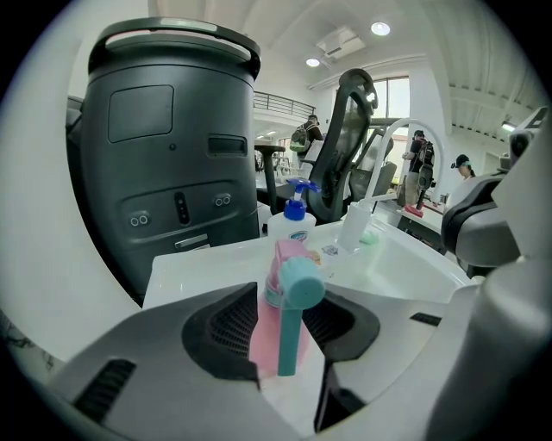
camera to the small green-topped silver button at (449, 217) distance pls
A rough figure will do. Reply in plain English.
This photo doesn't show any small green-topped silver button.

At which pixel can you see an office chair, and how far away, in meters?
(349, 129), 0.47 meters

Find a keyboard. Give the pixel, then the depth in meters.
There isn't a keyboard in this view.

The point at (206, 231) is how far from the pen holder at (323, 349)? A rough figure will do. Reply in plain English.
I'd need a view that shows the pen holder, and this one doesn't.

